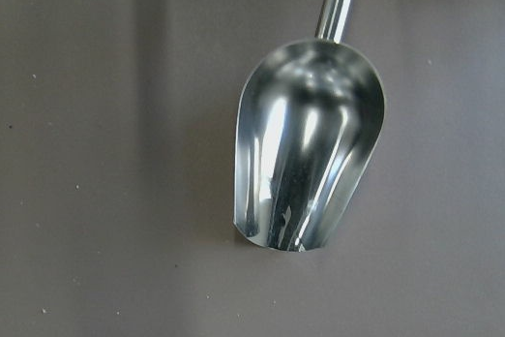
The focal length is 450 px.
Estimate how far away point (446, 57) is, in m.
0.332
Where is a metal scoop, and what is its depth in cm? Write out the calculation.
Position in the image: (311, 103)
Endpoints: (304, 250), (313, 39)
Size in the image = sqrt((313 - 304)^2 + (250 - 39)^2) = 211 px
Real size: about 14.2 cm
Depth = focal length * real size / size in the image = 450 * 14.2 / 211 = 30.3 cm
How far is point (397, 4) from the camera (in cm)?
33.4
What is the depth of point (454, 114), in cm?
33.1
